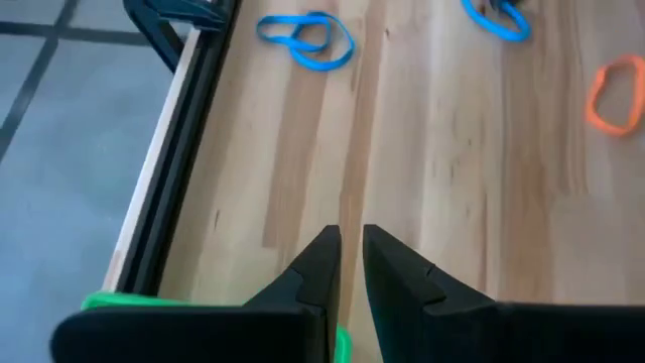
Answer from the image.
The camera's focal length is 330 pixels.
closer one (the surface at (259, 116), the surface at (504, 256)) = The surface at (504, 256).
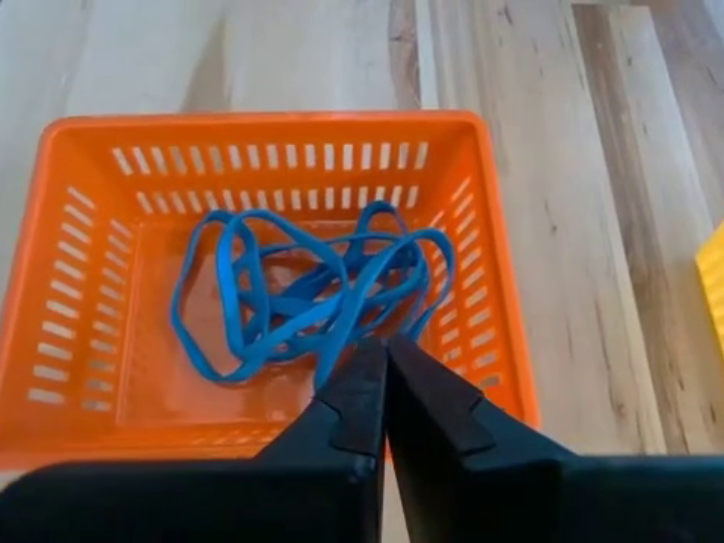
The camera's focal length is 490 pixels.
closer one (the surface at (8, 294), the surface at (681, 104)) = The surface at (8, 294).
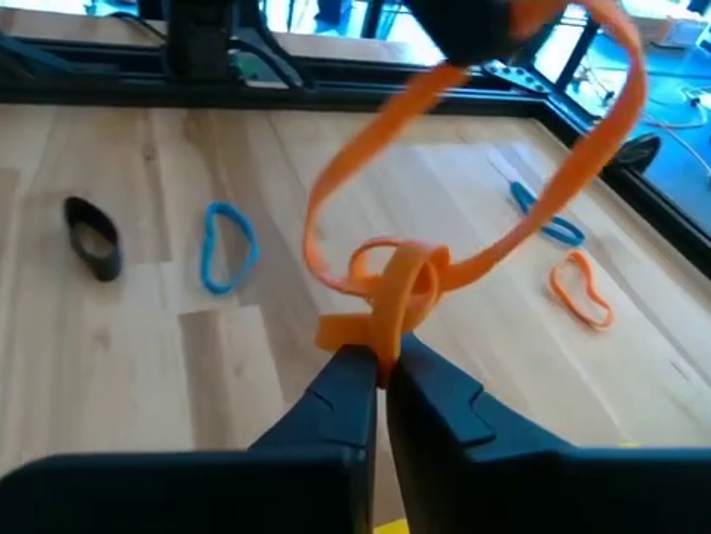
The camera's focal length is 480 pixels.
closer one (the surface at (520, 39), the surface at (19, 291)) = The surface at (520, 39).
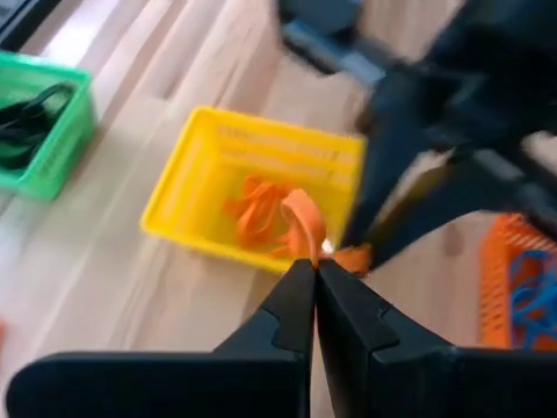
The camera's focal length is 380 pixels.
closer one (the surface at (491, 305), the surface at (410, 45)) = The surface at (491, 305).
